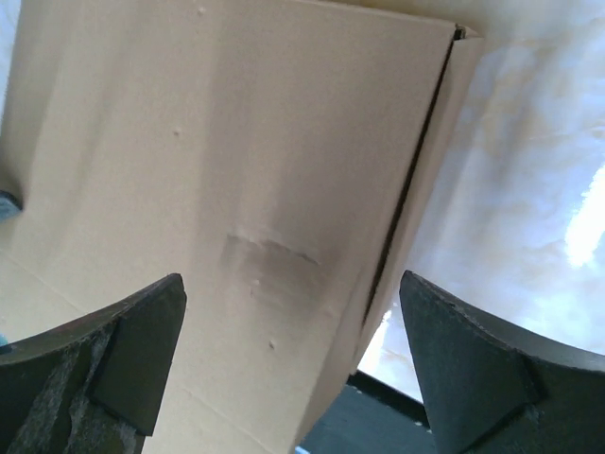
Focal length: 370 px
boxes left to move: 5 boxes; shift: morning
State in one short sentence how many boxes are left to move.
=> There are 5 boxes left to move.
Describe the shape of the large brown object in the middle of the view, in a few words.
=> flat and boxy, with straight edges
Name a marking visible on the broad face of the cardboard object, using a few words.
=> a scuffed, creased patch
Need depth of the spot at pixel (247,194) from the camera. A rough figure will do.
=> The depth is 6 inches.
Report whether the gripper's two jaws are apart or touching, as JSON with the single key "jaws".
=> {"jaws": "apart"}
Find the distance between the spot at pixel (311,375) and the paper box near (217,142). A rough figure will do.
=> Somewhere around 4 inches.
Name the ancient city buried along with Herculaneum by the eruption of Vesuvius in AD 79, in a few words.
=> Pompeii
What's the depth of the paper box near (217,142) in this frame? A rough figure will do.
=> Depth: 7 inches.
